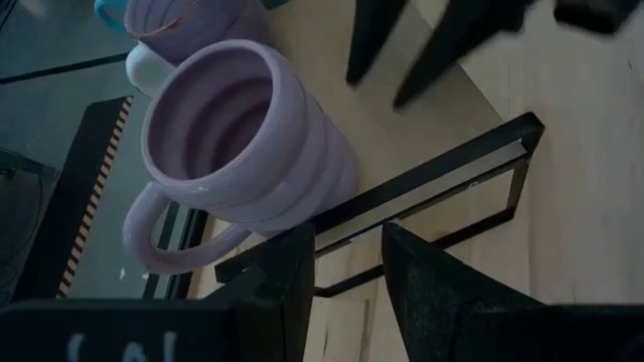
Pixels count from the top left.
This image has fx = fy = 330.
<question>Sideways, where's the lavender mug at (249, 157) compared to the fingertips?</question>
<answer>Left: 4.1 cm</answer>
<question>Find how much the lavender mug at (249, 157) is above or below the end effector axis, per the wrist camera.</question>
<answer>Up: 2.0 cm</answer>
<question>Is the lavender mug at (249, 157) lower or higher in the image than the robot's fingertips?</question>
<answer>Higher</answer>
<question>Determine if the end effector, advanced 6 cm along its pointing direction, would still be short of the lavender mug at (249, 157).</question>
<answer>No</answer>
